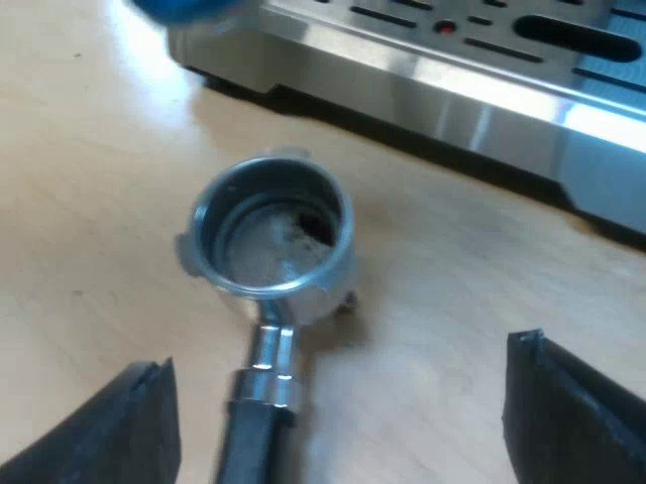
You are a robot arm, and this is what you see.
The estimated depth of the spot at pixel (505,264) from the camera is 273 millimetres.
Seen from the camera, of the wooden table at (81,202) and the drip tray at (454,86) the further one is the wooden table.
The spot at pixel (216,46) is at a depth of 333 millimetres.
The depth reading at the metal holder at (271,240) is 236 millimetres.
